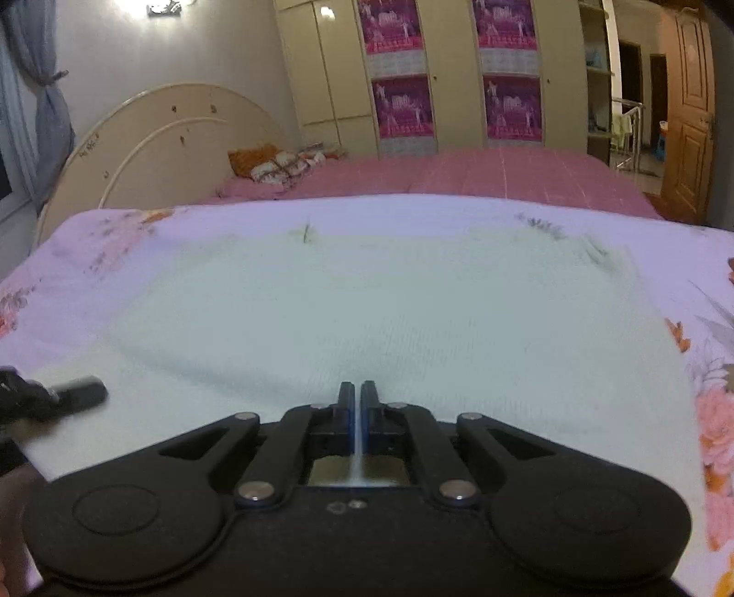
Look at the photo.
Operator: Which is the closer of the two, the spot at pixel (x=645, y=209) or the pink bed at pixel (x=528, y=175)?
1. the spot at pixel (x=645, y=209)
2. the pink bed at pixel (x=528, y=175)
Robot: 1
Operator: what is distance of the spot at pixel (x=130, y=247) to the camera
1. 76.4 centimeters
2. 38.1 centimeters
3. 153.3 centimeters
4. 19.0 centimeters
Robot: 2
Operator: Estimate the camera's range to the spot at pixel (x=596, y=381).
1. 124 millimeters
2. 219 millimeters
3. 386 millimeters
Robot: 1
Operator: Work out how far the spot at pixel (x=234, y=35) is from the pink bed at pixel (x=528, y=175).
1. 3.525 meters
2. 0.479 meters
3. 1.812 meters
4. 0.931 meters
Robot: 3
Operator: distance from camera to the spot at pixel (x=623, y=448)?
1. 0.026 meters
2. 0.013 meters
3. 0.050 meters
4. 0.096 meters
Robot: 4
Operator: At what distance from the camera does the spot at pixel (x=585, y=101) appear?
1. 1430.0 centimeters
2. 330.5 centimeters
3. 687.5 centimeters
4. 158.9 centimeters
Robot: 4
